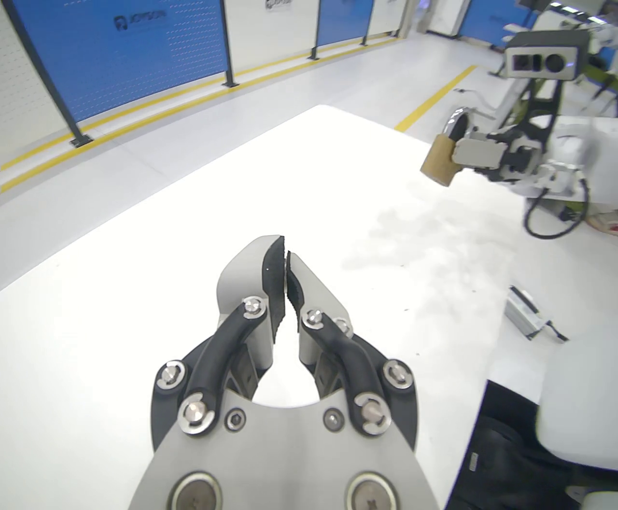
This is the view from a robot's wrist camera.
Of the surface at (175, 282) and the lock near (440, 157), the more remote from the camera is the surface at (175, 282).
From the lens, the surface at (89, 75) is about 1.4 metres away.
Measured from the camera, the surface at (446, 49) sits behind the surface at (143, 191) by 2.4 metres.
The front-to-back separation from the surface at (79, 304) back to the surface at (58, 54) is 0.9 metres.
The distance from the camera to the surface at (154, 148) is 1.6 metres.
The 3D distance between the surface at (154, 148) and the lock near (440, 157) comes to 1.8 metres.
